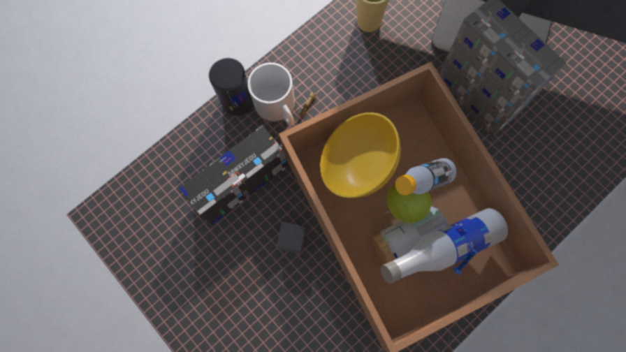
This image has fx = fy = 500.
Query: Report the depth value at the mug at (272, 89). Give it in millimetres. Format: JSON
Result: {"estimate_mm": 1011}
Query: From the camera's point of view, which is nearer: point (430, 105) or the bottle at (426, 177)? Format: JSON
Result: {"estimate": "bottle at (426, 177)"}
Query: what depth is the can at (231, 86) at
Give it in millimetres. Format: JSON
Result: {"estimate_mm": 885}
